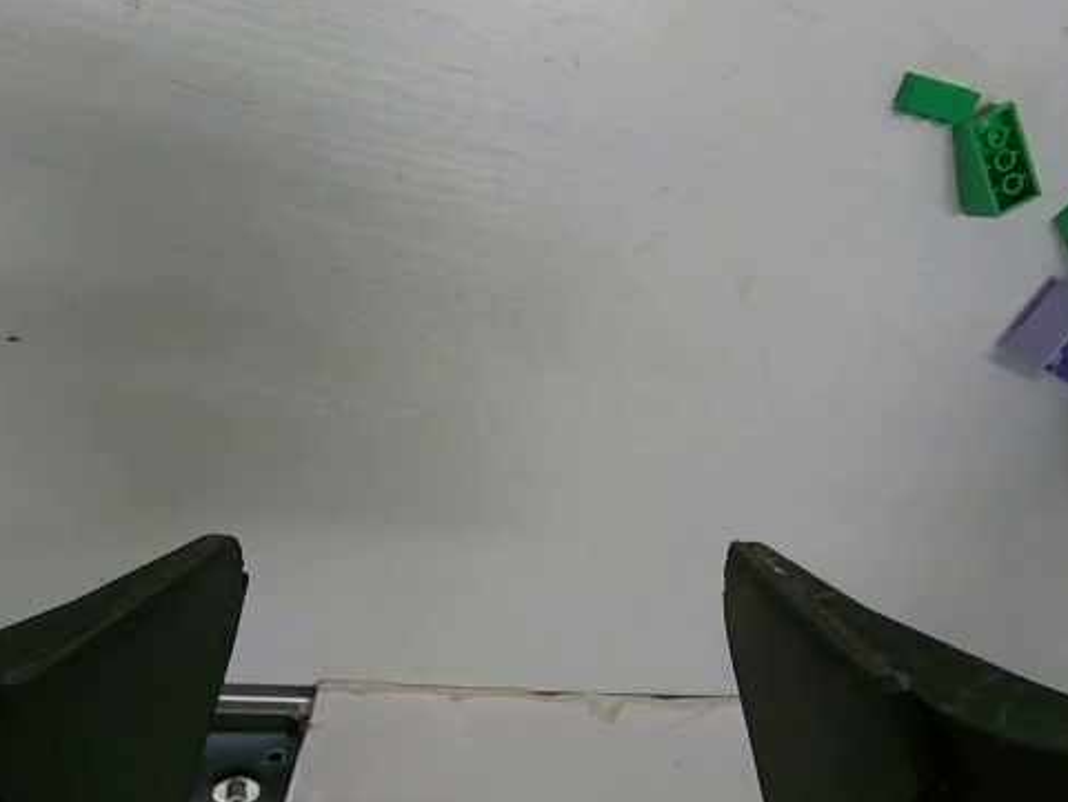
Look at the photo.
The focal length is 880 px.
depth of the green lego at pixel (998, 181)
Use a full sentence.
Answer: The distance between the lens and the green lego at pixel (998, 181) is 0.278 meters.
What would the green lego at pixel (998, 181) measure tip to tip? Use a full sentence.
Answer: The actual length of the green lego at pixel (998, 181) is close to 0.032 meters.
